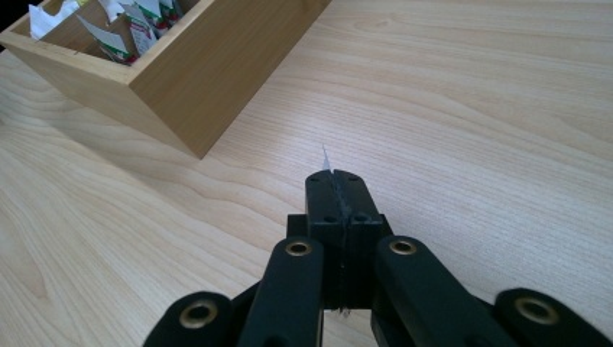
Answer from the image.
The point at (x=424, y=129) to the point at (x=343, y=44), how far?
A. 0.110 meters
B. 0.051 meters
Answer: A
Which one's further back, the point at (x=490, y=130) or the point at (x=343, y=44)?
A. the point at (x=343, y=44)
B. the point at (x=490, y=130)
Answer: A
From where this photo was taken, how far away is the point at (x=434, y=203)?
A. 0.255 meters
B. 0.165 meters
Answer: B
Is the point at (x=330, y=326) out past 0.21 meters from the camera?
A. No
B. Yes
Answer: A
